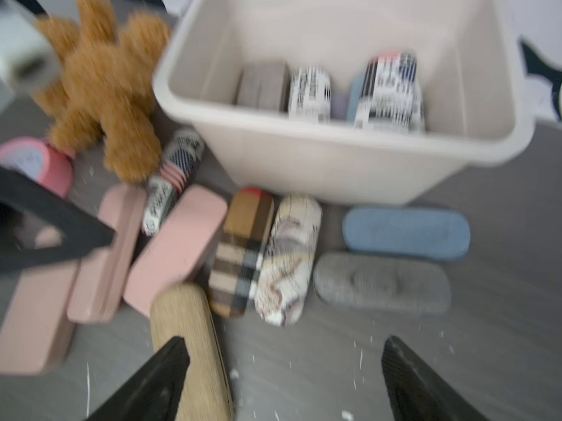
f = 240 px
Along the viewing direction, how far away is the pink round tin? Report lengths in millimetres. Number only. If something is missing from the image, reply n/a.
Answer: 374
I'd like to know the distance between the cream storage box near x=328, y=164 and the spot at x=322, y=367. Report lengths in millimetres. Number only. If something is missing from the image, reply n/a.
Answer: 223
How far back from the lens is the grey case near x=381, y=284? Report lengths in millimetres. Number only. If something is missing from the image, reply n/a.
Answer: 265
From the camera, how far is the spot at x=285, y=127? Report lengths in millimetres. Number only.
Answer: 189
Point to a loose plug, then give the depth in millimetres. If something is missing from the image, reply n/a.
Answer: n/a
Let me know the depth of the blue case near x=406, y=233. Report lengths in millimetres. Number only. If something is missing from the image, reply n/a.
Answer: 285
